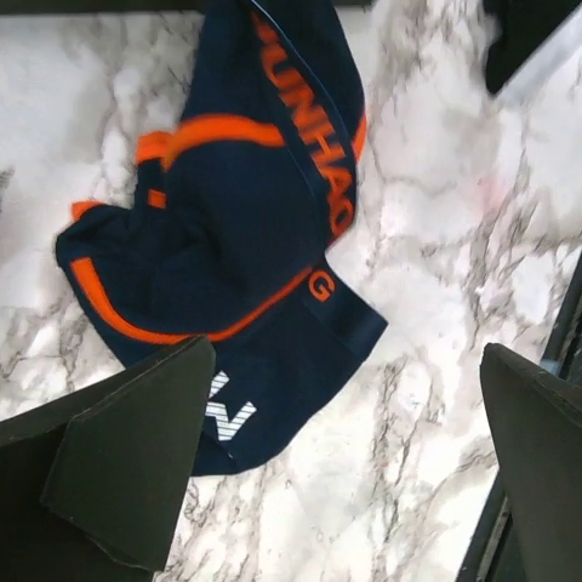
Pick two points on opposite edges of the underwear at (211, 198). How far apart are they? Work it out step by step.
True span ≈ 23.3 cm
Edge pixels: (197, 50), (238, 472)
Apparent span = √((238 - 197)² + (472 - 50)²) = 424 px
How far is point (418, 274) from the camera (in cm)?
34.2
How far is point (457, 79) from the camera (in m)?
0.35
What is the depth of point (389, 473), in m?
0.34
